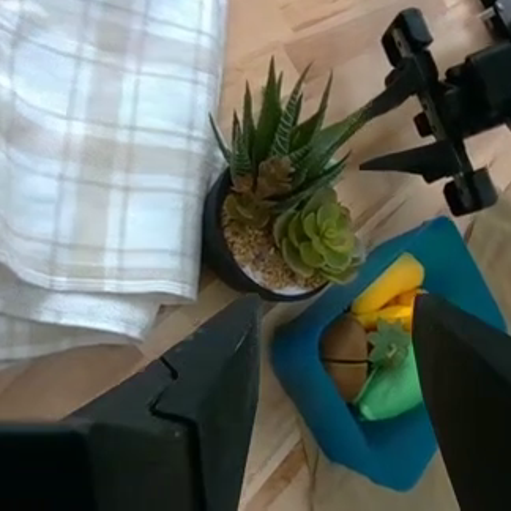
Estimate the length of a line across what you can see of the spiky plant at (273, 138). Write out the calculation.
Physical size ≈ 6.6 cm
Endpoints: (242, 103), (318, 188)
Size in pixels = √((318 − 242)² + (188 − 103)²) = 114 px
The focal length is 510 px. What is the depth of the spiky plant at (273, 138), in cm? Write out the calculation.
Depth = focal length × physical size ÷ size in pixels = 510 × 6.6 ÷ 114 = 29.5 cm
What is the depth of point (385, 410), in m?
0.389
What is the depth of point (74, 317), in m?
0.271
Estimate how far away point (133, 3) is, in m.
0.331
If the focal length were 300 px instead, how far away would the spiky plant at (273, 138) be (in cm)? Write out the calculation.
Depth = focal length × physical size ÷ size in pixels = 300 × 6.6 ÷ 114 = 17.4 cm
